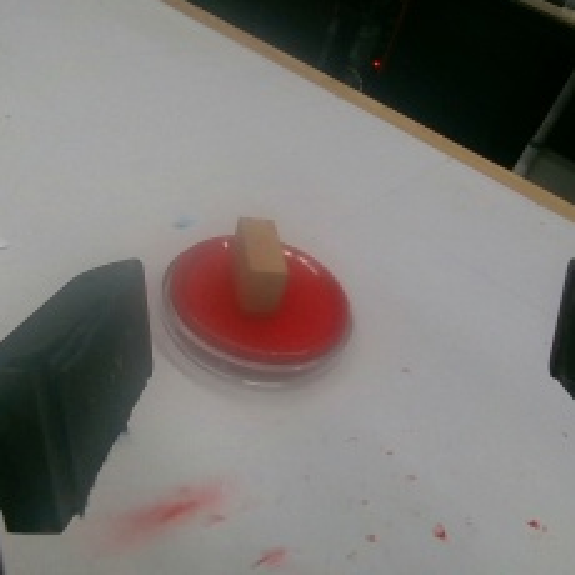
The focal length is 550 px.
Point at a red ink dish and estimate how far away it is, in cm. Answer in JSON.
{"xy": [268, 348], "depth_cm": 20.3}
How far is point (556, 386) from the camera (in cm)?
26.0
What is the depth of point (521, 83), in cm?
160.8
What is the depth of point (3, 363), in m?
0.063
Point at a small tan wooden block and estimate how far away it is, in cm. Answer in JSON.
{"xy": [261, 263], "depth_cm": 20.4}
